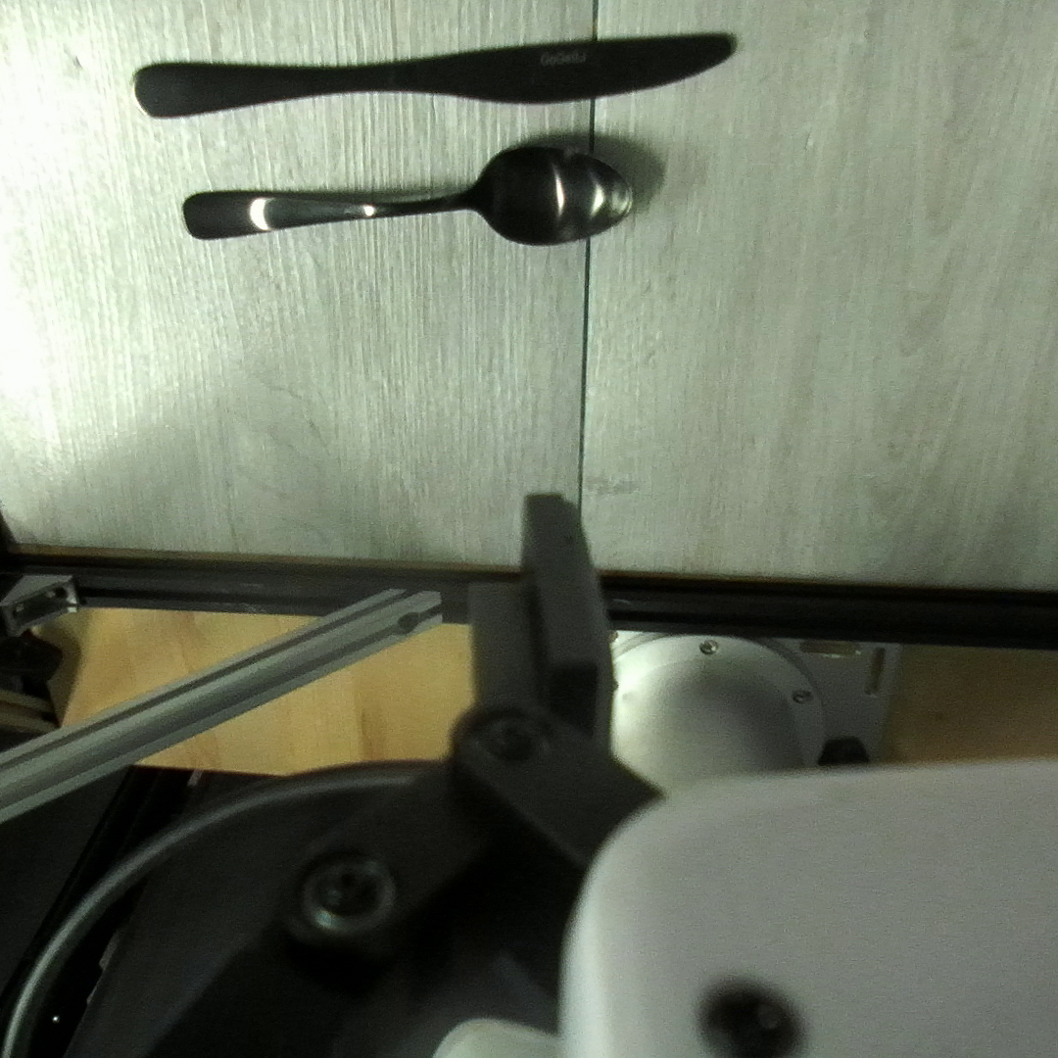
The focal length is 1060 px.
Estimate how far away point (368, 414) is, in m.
0.506
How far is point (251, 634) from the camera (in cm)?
57.9
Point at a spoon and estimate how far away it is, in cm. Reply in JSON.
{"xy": [548, 196], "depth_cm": 42.4}
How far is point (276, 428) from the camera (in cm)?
51.7
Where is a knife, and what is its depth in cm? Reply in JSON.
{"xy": [567, 72], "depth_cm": 41.3}
